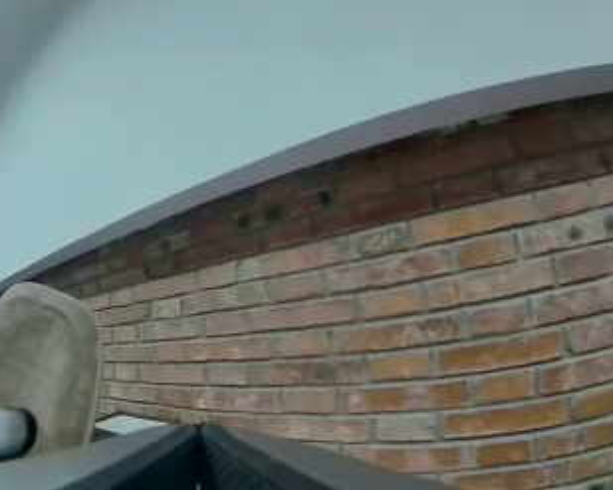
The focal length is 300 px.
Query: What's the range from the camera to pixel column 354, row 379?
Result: 0.553 meters
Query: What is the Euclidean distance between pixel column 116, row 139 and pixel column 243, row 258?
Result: 0.488 meters
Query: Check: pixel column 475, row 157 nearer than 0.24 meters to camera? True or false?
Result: False
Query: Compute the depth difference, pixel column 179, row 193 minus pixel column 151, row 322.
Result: -0.120 meters
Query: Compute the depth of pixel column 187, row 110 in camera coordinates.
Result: 0.618 meters
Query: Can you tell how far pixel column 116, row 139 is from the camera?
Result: 0.691 meters
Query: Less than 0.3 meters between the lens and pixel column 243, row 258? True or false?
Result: False
